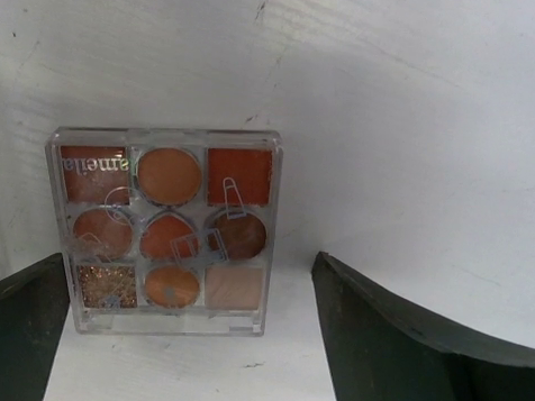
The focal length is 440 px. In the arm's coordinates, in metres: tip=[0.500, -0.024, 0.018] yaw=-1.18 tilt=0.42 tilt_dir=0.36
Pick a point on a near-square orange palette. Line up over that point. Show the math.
Near-square orange palette: at (164, 230)
Going straight down, the gripper lands at: (193, 261)
Gap right in the picture ≈ -0.009 m
Gap up in the picture ≈ 0.016 m
Picture right, in the arm's axes = (cos(yaw), sin(yaw)) = (cos(-1.18), sin(-1.18)) = (0.381, -0.925)
Picture up, in the arm's axes = (-sin(yaw), cos(yaw)) = (0.925, 0.381)
Move = gap right × picture right + gap up × picture up = -0.009 × (0.381, -0.925) + 0.016 × (0.925, 0.381) = (0.011, 0.014) m
Target = tip + move = (0.500, -0.024) + (0.011, 0.014) = (0.511, -0.010) m
Distance to move = √(0.011² + 0.014²) = 0.018 m
Lined up to begin with (within 0.02 m)? 0.018 < 0.02, so yes
